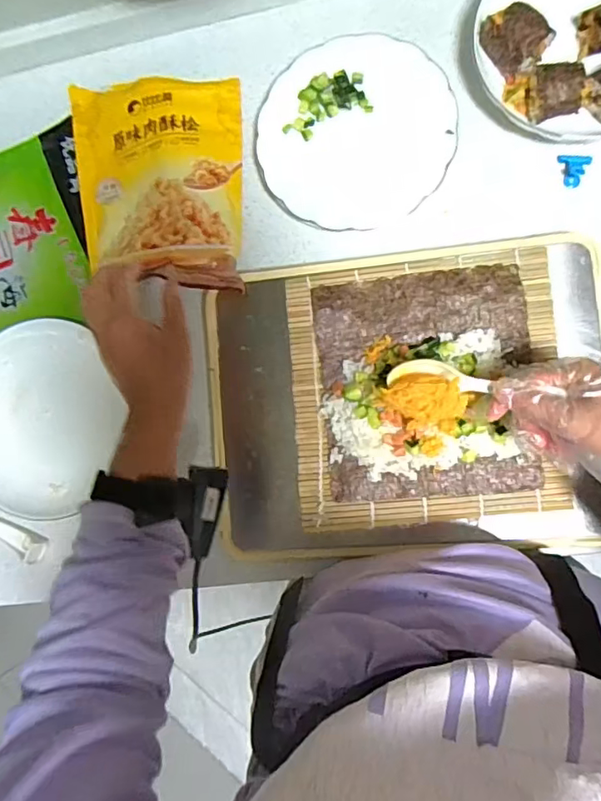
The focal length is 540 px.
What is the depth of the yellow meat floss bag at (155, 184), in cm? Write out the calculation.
Opposite edges: (185, 80), (185, 287)
True size ~ 20.6 cm
Size in pixels = 287 - 80 = 207 px
Depth = focal length * true size / size in pixels = 540 * 20.6 / 207 = 53.7 cm
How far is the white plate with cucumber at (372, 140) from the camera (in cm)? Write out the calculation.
Opposite edges: (253, 131), (457, 131)
True size ~ 20.1 cm
Size in pixels = 457 - 253 = 204 px
Depth = focal length * true size / size in pixels = 540 * 20.1 / 204 = 53.2 cm
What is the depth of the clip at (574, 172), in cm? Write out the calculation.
Opposite edges: (557, 161), (592, 161)
True size ~ 3.3 cm
Size in pixels = 592 - 557 = 35 px
Depth = focal length * true size / size in pixels = 540 * 3.3 / 35 = 50.9 cm
